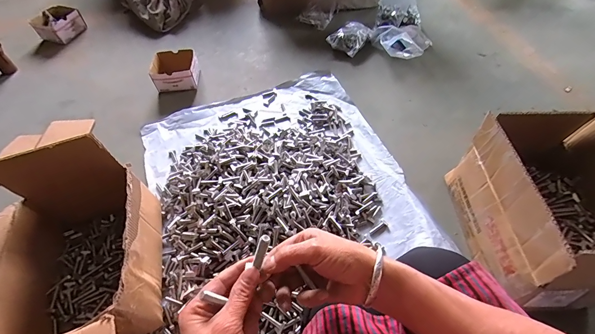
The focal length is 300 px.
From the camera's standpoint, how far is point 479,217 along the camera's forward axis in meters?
0.68

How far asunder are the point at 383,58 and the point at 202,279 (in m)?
1.03

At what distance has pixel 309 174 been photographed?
31.14 inches

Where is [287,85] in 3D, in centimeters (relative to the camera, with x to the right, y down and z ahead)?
(-3.7, -30.7, 112.8)

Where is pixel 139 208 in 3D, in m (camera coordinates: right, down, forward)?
(-0.357, 0.094, 0.675)

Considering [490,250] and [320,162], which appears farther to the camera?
[320,162]

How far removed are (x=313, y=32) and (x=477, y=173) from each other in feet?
3.15

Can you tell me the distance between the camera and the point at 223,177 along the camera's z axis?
0.78 m

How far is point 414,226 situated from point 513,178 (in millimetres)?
246

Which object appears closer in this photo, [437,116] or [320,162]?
[320,162]

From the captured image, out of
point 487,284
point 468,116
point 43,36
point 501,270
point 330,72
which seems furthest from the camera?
point 43,36

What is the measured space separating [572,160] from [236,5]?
4.908 feet

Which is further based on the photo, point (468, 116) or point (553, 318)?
point (468, 116)

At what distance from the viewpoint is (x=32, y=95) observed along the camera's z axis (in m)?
1.17

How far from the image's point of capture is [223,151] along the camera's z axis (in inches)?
32.68

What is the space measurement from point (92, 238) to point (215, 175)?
33.4 cm

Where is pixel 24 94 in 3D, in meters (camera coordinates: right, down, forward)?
(-1.081, -0.285, 1.177)

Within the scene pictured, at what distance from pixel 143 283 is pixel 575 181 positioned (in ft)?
3.14

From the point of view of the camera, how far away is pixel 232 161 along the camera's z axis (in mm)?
808

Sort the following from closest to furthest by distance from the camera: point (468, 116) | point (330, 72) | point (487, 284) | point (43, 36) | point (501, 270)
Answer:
point (487, 284) → point (501, 270) → point (468, 116) → point (330, 72) → point (43, 36)

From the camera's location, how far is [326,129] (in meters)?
0.98

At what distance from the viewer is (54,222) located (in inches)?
28.52

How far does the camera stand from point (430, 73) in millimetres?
1189
